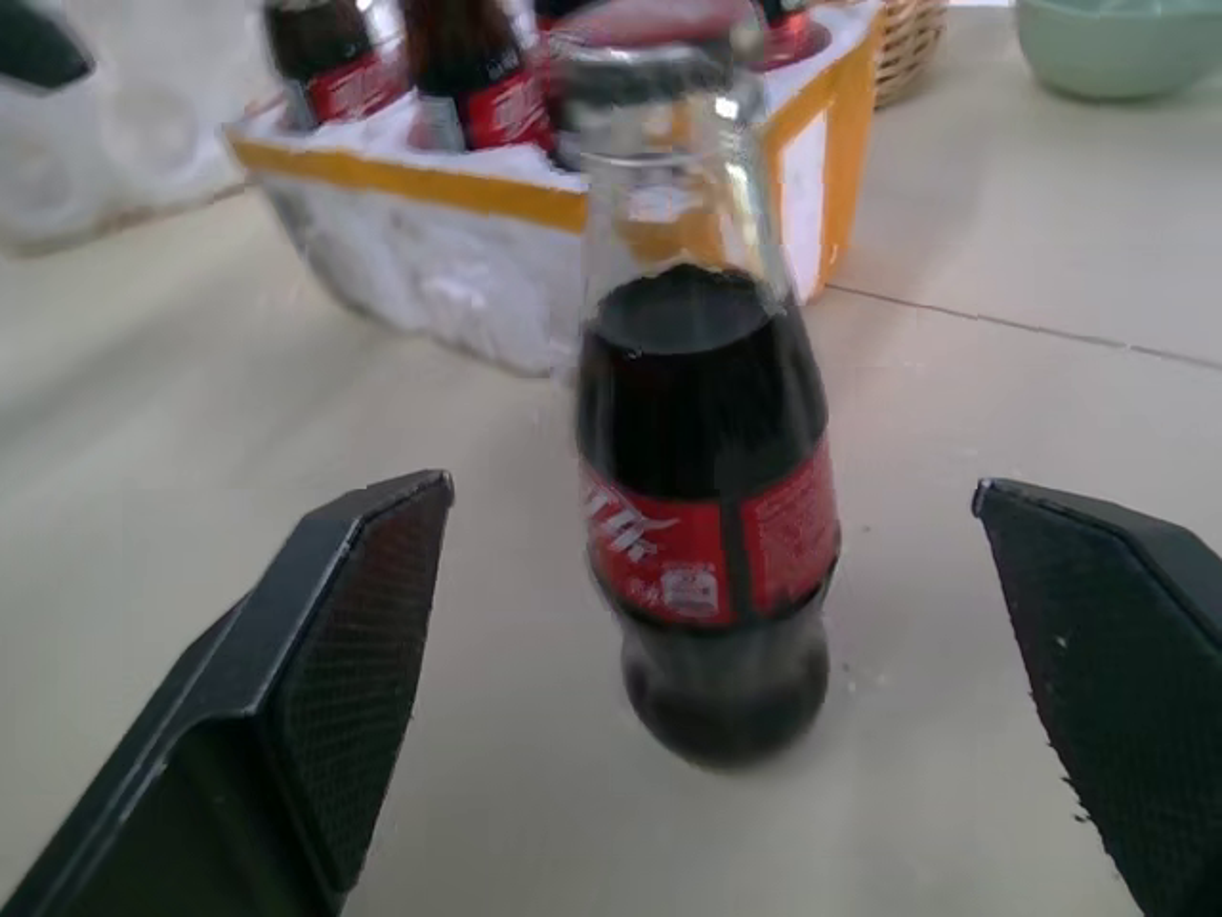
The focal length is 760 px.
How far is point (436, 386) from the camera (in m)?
0.350
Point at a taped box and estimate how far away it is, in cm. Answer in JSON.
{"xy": [451, 247], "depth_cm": 29.8}
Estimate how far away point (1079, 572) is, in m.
0.078
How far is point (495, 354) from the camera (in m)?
0.337
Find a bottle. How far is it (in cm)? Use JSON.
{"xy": [701, 409], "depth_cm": 13.1}
